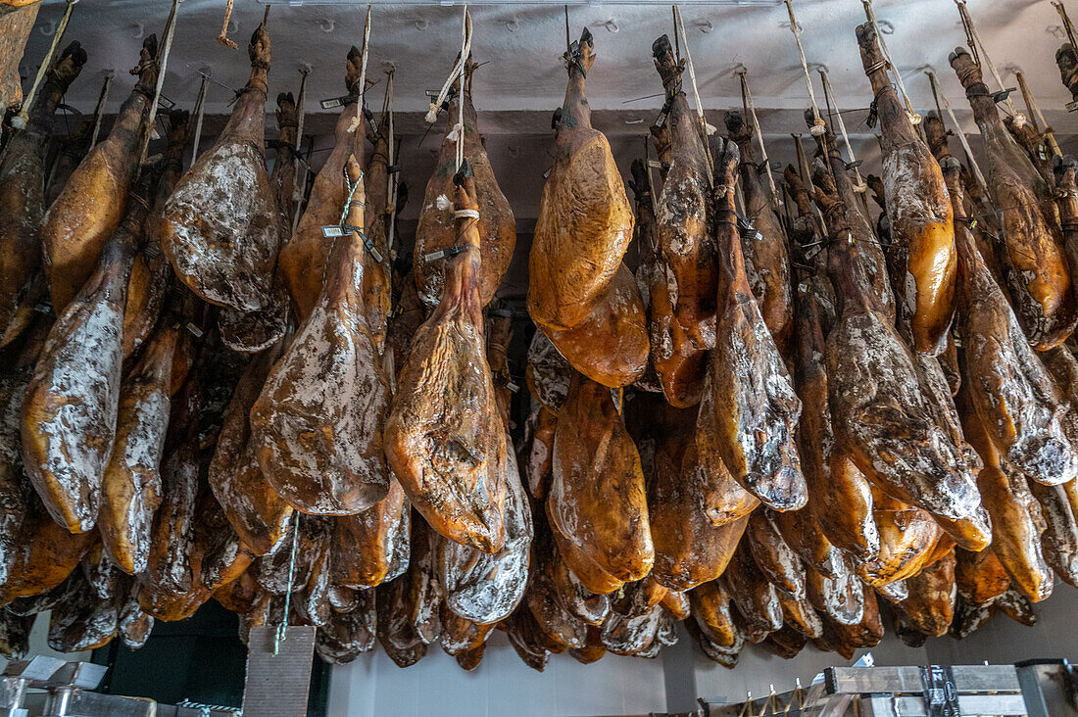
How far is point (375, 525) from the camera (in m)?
2.428
